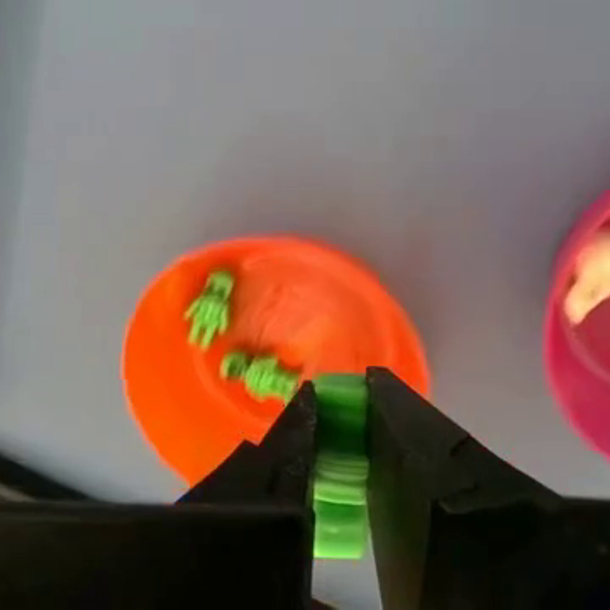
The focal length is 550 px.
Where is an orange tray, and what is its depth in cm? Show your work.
Location: (314, 310)
Endpoints: (126, 393), (387, 292)
Span in pixels = √((387 − 126)² + (393 − 292)²) = 280 px
Actual span ≈ 10.9 cm
Depth = focal length × actual span ÷ span in pixels = 550 × 10.9 ÷ 280 = 21.4 cm
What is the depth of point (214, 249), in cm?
19.3
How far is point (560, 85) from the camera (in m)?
0.184
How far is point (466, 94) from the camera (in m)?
0.192
